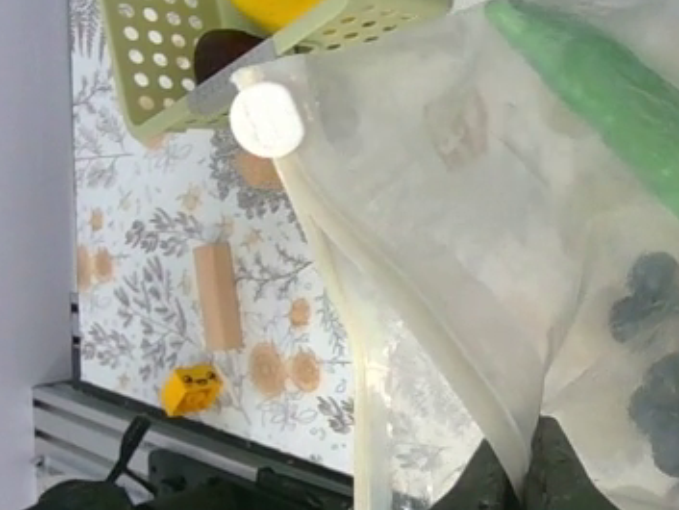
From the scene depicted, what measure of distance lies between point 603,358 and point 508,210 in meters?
0.046

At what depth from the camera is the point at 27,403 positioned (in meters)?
0.866

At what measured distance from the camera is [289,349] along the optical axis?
1.910 feet

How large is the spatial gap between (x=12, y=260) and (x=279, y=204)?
0.367 metres

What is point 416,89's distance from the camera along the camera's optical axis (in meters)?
0.202

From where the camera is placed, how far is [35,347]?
2.837 feet

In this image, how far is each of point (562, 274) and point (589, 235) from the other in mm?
18

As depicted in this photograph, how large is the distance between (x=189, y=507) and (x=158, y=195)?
0.237 meters

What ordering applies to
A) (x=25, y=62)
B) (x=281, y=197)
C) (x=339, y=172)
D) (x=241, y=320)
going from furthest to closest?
(x=25, y=62) > (x=241, y=320) > (x=281, y=197) > (x=339, y=172)

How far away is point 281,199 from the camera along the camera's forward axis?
581 millimetres

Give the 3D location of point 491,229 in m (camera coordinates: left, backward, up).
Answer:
(-0.036, -0.196, 0.006)

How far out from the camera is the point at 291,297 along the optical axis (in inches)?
22.72

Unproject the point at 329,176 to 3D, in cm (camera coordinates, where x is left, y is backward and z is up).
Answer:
(0.1, -17.8, 1.6)

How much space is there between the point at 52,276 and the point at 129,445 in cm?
23.2

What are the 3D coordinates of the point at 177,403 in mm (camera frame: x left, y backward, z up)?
(113, -636, -109)

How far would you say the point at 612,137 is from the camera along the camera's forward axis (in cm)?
22.7

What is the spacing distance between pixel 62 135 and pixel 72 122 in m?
0.085

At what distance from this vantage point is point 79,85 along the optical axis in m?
0.766

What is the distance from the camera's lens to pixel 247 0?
0.544 meters

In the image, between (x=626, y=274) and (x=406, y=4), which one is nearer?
(x=626, y=274)

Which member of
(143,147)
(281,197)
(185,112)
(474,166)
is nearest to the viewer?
(474,166)

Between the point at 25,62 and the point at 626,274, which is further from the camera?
the point at 25,62
